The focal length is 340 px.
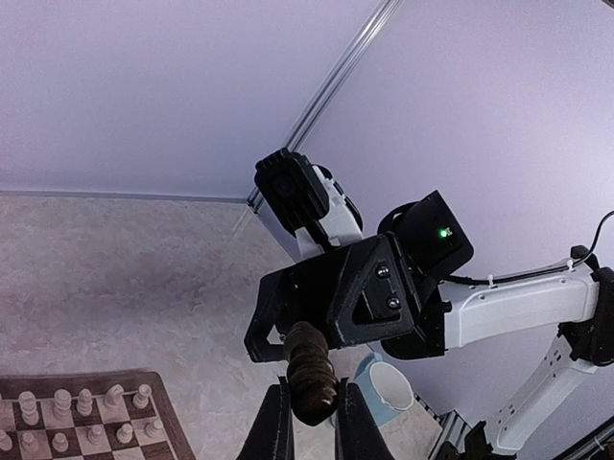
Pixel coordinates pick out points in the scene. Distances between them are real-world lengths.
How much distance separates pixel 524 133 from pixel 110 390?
0.765 meters

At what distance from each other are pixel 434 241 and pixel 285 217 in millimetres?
131

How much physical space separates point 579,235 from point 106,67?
2.888ft

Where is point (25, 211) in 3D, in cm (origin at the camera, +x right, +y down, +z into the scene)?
(-44.0, -3.0, 39.9)

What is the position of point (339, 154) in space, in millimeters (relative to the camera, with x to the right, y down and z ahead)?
(75, -183, 805)

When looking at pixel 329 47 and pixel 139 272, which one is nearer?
pixel 139 272

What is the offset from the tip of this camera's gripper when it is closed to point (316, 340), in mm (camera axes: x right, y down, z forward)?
(2, -12, 20)

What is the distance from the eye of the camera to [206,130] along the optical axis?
66.0cm

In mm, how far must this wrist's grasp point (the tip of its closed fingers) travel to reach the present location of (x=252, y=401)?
376

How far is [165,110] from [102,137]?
127 millimetres

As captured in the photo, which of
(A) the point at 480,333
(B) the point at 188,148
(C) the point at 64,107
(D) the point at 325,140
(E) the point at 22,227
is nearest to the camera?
(A) the point at 480,333

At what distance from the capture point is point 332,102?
31.90 inches

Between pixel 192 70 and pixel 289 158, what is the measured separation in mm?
451

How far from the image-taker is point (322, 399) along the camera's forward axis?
3.16 inches

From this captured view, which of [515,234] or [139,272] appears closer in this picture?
[139,272]

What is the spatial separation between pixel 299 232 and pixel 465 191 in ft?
1.704

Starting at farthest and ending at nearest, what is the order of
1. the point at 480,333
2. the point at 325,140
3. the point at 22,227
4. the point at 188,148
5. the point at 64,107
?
1. the point at 325,140
2. the point at 188,148
3. the point at 64,107
4. the point at 22,227
5. the point at 480,333

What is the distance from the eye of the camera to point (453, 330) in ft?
0.982

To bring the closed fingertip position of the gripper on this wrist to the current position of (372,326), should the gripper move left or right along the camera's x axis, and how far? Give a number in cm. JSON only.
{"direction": "right", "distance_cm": 3.3}

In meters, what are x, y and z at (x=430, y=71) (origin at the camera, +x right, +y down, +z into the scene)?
(0.270, -0.352, 0.661)

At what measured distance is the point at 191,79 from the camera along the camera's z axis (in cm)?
54.9

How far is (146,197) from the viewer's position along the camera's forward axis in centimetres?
63.0

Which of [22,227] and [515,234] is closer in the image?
[22,227]

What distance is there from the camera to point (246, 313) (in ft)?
1.800

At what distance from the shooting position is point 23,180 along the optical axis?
43.2 cm

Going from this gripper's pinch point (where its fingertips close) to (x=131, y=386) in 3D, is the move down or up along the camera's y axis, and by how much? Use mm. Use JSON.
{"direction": "down", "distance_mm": 119}

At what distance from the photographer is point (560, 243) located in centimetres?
52.8
